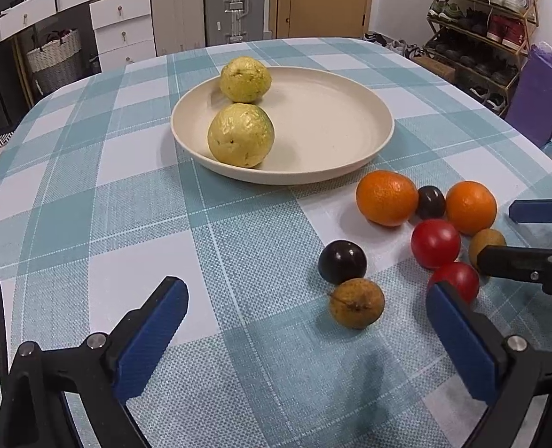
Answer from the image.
1. Checking: how far is the spot at (504, 288) from my camera right now?
About 16.5 centimeters.
2. Find the distance between the spot at (431, 123) and the camera.
Somewhere near 30.7 centimeters.
3. Compute the depth of the spot at (406, 369) in camera coordinates.
14.3 centimeters from the camera.
4. Check: the spot at (319, 299) nearer than 9.4 centimeters to camera? True or false?
False
5. Based on this photo, what's the distance between the spot at (406, 369) and the spot at (472, 383)?
Looks like 9.2 centimeters.
6. Camera-to-spot at (373, 154) range?
That's 22.4 centimeters.
7. How long would a straight line from the spot at (373, 154) to the spot at (504, 288) be?
~15.5 centimeters
